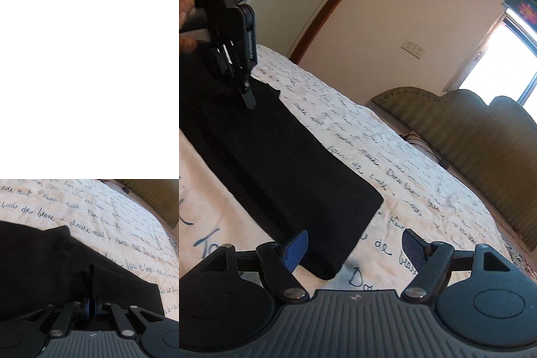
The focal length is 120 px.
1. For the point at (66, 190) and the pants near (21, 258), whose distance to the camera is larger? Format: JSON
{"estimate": "point at (66, 190)"}
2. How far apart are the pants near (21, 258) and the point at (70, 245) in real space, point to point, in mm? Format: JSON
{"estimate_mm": 83}
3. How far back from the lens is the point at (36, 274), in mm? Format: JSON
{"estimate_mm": 144}
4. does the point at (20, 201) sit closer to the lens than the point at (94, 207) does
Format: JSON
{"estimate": true}
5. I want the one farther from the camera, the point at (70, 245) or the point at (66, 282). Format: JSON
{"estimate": "point at (70, 245)"}
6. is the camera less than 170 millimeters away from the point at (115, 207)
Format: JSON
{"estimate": false}
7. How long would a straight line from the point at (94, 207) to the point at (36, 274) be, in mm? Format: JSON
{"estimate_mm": 271}
